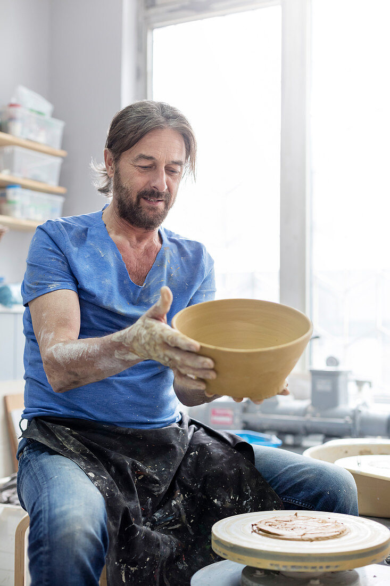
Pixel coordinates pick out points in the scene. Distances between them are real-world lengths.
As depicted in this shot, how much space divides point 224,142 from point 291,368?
2256 millimetres

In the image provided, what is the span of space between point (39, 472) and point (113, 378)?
276mm

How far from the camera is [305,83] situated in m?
2.80

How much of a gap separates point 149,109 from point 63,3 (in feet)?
7.47

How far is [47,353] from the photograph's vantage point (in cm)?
110

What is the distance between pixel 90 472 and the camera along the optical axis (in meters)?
1.05

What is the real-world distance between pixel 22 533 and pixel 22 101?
87.0 inches

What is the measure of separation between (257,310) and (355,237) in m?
1.71

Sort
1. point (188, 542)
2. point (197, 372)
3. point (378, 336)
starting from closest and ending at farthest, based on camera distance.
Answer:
point (197, 372) → point (188, 542) → point (378, 336)

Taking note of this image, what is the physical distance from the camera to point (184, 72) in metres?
3.16

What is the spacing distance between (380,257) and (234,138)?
3.30 ft

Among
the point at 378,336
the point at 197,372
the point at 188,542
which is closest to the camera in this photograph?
the point at 197,372

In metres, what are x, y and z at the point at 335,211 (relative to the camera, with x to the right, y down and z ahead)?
(0.70, -0.41, 2.77)

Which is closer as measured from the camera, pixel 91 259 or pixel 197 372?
pixel 197 372

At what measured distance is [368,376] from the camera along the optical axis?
106 inches

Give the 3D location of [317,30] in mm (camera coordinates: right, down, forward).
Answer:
(622, -1329, 2818)

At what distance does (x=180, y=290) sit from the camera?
140 cm

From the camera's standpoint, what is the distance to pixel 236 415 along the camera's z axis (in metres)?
2.58

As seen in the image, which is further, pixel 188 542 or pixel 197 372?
pixel 188 542

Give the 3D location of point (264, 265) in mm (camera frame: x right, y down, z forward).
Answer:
(365, -147, 2938)

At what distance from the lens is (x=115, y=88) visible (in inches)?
121

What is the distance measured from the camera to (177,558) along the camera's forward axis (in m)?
1.15
